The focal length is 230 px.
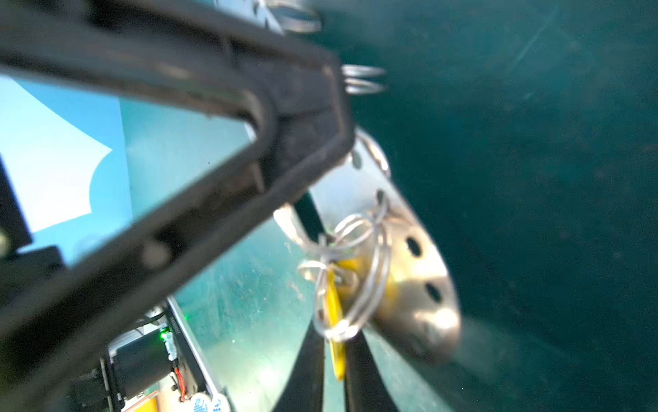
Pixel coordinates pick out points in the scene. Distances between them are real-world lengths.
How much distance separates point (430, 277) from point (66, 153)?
2.038 feet

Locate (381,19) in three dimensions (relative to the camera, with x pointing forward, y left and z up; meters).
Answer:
(0.077, -0.017, 0.052)

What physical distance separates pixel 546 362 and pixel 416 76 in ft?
0.267

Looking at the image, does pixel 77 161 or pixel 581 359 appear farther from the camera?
pixel 77 161

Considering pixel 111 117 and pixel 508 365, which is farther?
pixel 111 117

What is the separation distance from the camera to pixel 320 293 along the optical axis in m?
0.088

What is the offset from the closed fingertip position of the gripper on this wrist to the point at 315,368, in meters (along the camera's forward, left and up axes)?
(-0.029, 0.003, 0.003)

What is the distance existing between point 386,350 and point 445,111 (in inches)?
3.44

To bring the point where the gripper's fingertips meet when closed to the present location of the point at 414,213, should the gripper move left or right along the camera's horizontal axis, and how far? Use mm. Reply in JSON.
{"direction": "right", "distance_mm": 29}

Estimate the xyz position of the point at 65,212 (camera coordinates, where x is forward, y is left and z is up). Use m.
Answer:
(0.447, 0.516, -0.045)

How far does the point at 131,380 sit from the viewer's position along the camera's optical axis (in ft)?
0.943

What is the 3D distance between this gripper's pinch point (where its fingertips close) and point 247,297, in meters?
0.104

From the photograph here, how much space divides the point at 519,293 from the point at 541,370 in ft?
0.064

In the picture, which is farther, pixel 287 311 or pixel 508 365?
pixel 287 311

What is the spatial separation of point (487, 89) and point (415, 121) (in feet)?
0.065

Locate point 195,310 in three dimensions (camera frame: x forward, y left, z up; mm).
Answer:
(275, 162, -136)

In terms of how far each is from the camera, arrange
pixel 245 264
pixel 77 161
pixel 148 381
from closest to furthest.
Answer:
pixel 245 264 → pixel 148 381 → pixel 77 161

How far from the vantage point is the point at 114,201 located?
1.603 feet

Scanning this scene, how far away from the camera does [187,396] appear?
0.304 meters

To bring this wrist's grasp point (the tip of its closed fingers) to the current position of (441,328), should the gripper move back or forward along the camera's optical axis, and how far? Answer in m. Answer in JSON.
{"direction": "back", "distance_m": 0.018}

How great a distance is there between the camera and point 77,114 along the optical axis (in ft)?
1.336

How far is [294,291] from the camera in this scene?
13.2 cm

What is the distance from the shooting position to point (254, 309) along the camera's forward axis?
169mm

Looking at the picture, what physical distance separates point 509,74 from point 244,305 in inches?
7.82

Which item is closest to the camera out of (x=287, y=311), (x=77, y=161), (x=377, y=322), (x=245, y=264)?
(x=377, y=322)

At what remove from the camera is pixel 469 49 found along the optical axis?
6.2 centimetres

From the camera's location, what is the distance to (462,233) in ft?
0.227
